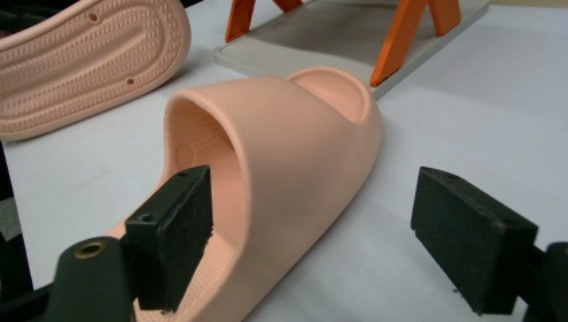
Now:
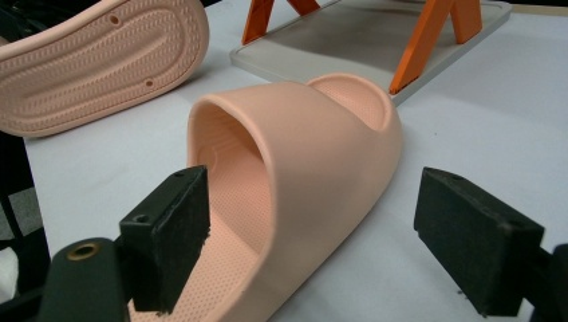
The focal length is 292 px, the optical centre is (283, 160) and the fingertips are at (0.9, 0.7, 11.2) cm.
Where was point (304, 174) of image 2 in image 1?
[279, 167]
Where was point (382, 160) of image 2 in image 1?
[361, 151]
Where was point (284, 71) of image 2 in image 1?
[267, 68]
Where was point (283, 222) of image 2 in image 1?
[258, 215]
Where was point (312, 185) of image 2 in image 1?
[289, 178]
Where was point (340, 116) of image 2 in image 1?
[318, 109]
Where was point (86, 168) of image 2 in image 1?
[67, 170]
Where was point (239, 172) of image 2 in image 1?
[218, 169]
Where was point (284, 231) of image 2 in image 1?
[261, 224]
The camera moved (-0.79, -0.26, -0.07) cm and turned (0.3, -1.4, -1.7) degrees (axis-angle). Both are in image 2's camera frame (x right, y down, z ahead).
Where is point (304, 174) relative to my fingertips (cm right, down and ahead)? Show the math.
Match in image 1: (279, 167)
Lens distortion: small
Corrected for the turn = (279, 167) rotated by (-0.3, 1.4, 1.7) degrees = (286, 169)
Parallax in x = 286 - 304 = -18 px
Pixels from centre = 286 - 283 = 3 px
Depth = (focal length * move right - pixels from centre * move ahead) / parallax = (292 * (-0.79) - 3 * (-0.07)) / (-18) = (-230.68 - (-0.21)) / (-18) = -230.47 / (-18) = 12.8 cm
Right of the camera = (x - centre x) * depth / focal length = (304 - 283) * 12.8 / 292 = 0.9 cm
Down from the camera = (y - centre y) * depth / focal length = (174 - 160) * 12.8 / 292 = 0.6 cm
From the fingertips = (right, down, depth) - fingertips = (0.9, 0.6, 12.8) - (0.9, 0.7, 11.2) = (0.0, -0.1, 1.6) cm
Is that point where the fingertips would close? no
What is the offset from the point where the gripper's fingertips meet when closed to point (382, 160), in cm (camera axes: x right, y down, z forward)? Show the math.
Match in image 1: (361, 151)
Lens distortion: small
Corrected for the turn = (361, 151) rotated by (-0.3, 1.4, 1.7) degrees = (369, 155)
Parallax in x = 369 - 382 = -13 px
Pixels from centre = 369 - 283 = 86 px
Depth = (focal length * move right - pixels from centre * move ahead) / parallax = (292 * (-0.79) - 86 * (-0.07)) / (-13) = (-230.68 - (-6.02)) / (-13) = -224.66 / (-13) = 17.3 cm
Right of the camera = (x - centre x) * depth / focal length = (382 - 283) * 17.3 / 292 = 5.9 cm
Down from the camera = (y - centre y) * depth / focal length = (160 - 160) * 17.3 / 292 = 0.0 cm
From the fingertips = (right, down, depth) - fingertips = (5.9, 0.0, 17.3) - (0.9, 0.7, 11.2) = (5.0, -0.7, 6.1) cm
Is that point where the fingertips would close? no
